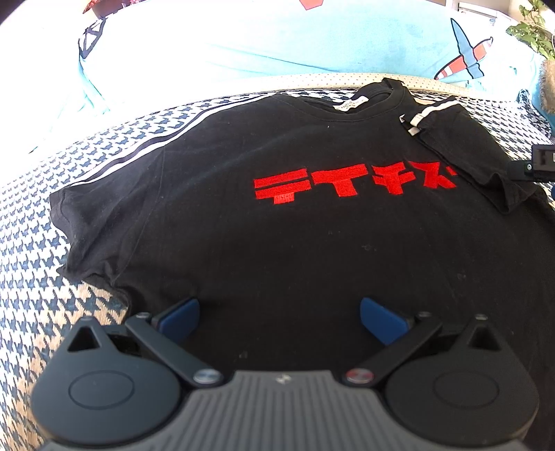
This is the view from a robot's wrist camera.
Given the surface at (x=439, y=234) and the surface at (x=240, y=150), the farther one from the lens is the surface at (x=240, y=150).
The distance from the camera to the surface at (x=212, y=321) comes out to 13.7 centimetres.
From the lens, the surface at (x=472, y=200) is about 17.6 centimetres away.
Out of the surface at (x=85, y=250) and the surface at (x=463, y=301), the one further from the camera is the surface at (x=85, y=250).
From the lens, the surface at (x=248, y=418) is about 4.5 centimetres away.
The 3D distance between the surface at (x=463, y=301) and the surface at (x=240, y=150) comes to 20.4 centimetres.
